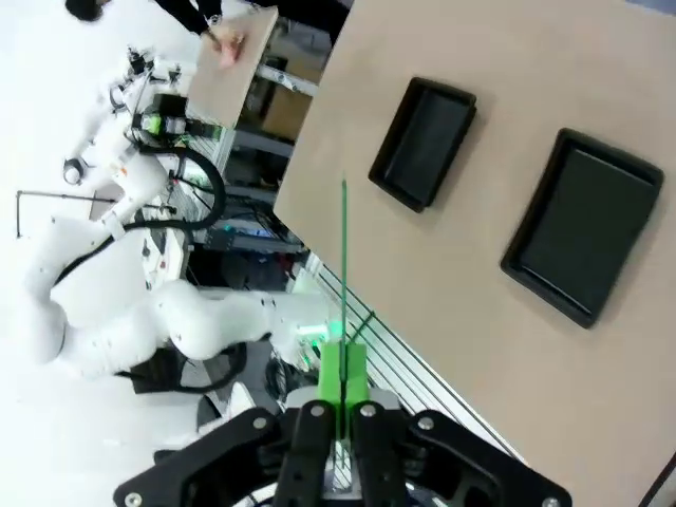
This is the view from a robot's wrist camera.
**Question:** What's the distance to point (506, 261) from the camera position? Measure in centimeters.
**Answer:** 42.4 cm

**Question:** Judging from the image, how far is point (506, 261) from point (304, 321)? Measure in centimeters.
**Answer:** 55.6 cm

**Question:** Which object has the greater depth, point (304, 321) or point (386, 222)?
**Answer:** Point (304, 321)

